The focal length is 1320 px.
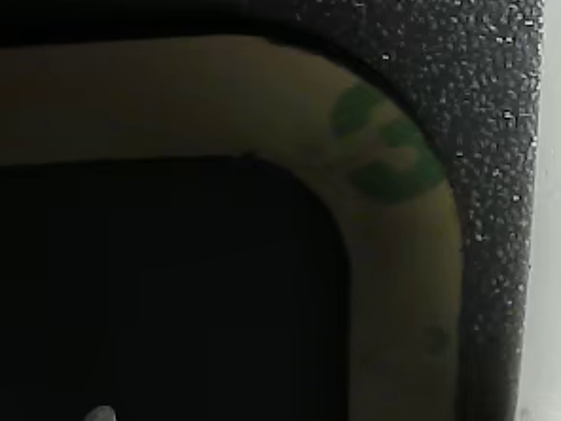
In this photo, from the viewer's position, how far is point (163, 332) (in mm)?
124

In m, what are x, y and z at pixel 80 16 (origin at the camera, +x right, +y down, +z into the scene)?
(-0.018, -0.017, 0.113)

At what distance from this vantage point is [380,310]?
121 mm

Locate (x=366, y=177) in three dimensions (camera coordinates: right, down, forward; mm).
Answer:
(8, -3, 116)

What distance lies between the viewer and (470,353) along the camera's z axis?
0.416ft

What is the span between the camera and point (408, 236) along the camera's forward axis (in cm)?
11.7

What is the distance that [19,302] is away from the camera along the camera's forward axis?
122 millimetres

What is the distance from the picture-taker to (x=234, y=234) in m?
0.121

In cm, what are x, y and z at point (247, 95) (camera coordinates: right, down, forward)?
(-0.3, -1.0, 11.4)

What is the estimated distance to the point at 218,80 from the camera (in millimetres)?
114

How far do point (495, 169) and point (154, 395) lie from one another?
0.039m

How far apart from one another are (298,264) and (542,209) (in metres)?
0.025

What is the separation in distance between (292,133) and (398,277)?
0.055 feet

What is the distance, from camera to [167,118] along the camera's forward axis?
115 mm

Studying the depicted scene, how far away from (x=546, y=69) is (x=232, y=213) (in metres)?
0.032

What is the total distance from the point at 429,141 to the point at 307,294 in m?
0.019

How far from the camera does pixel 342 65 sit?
4.44 inches
